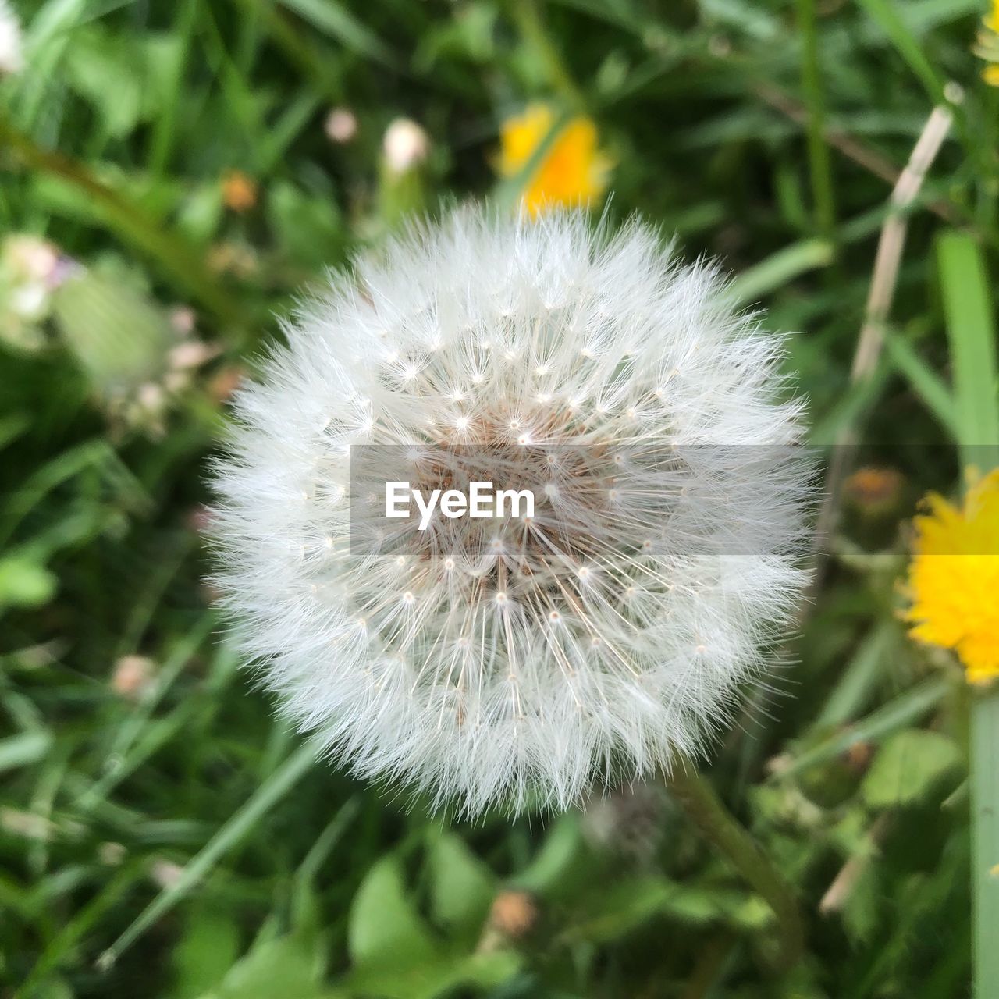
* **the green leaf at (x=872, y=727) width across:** 0.003 meters
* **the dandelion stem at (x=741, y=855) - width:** 0.004 meters
